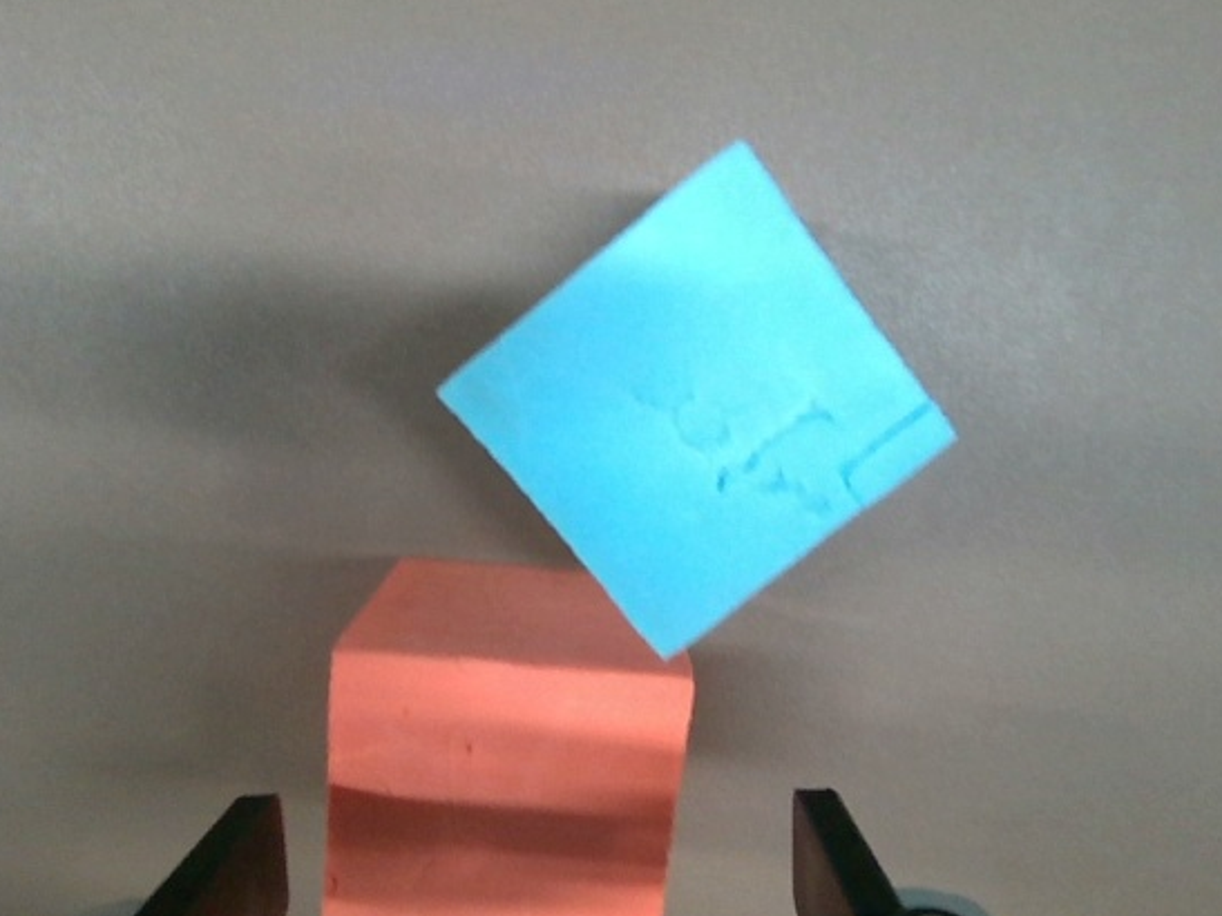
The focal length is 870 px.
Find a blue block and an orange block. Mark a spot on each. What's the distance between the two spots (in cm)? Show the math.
Blue block: pixel (698, 407), depth ≈ 13.7 cm
Orange block: pixel (510, 724), depth ≈ 14.6 cm
Difference in the image plane ≈ 6.1 cm
Depth difference = 14.6 - 13.7 = 0.9 cm
Total distance = √(difference in the image plane² + depth difference²) = √(6.1² + 0.9²) = 6.2 cm
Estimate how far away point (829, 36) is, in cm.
18.0
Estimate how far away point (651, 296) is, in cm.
13.3
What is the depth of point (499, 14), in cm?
17.9
